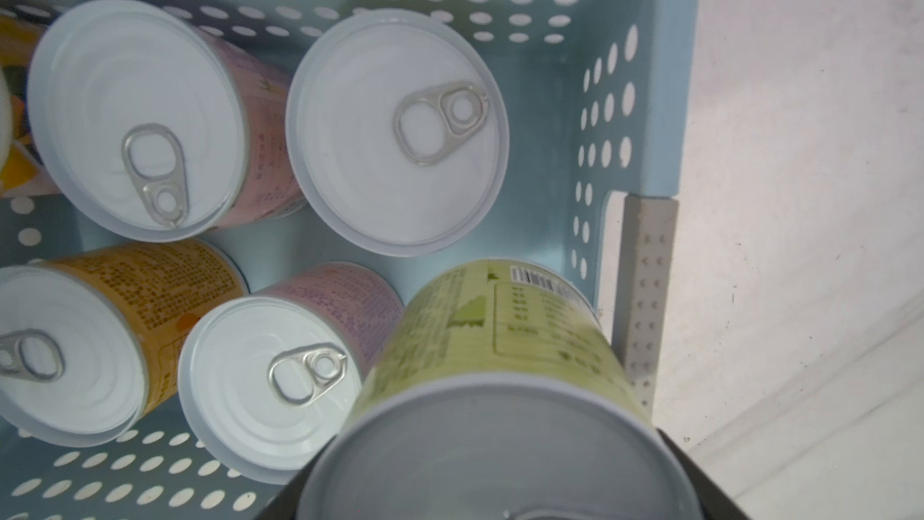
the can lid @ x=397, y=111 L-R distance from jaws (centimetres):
left by 3.4
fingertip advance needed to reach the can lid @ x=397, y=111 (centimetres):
6.4
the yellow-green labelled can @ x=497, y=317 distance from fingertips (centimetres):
4.2
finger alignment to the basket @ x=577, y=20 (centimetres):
right by 3.1; up by 10.2
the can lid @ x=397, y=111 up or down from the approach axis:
up
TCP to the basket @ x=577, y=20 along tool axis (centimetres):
9.3
